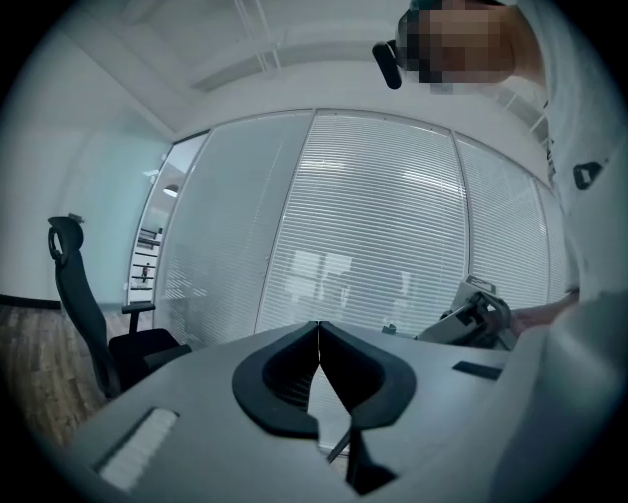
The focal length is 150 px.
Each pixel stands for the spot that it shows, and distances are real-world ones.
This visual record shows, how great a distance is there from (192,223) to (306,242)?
943 millimetres

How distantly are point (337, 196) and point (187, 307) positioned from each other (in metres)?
1.28

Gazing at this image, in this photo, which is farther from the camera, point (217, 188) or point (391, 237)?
point (217, 188)

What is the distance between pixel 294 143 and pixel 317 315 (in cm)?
111.3

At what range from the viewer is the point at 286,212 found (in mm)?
841

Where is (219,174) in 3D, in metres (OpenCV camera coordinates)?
(-0.753, -0.613, 1.011)

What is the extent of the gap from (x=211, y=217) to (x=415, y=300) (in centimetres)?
135.9

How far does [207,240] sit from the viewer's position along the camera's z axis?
0.93m

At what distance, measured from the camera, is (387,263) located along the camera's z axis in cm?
69.5

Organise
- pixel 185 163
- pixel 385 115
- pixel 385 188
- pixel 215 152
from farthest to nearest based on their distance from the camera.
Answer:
pixel 185 163 → pixel 215 152 → pixel 385 115 → pixel 385 188

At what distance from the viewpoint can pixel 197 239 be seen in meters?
0.95

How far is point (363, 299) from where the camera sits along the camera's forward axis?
68.8 cm

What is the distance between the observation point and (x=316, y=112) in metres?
0.94

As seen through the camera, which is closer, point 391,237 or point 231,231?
point 391,237

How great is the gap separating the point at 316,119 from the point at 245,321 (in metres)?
1.49

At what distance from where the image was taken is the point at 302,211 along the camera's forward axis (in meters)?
0.82

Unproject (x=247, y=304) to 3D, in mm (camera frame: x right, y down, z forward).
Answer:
(-379, 303, 796)

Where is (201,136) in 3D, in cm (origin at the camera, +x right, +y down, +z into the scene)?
(-131.3, -133.7, 125.4)

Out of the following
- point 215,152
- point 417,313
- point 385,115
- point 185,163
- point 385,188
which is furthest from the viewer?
point 185,163

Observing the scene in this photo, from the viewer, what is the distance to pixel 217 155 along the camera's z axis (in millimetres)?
1065

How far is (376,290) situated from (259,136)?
1380 millimetres

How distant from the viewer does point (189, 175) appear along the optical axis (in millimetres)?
1104

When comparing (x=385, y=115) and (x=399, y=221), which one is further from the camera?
(x=385, y=115)
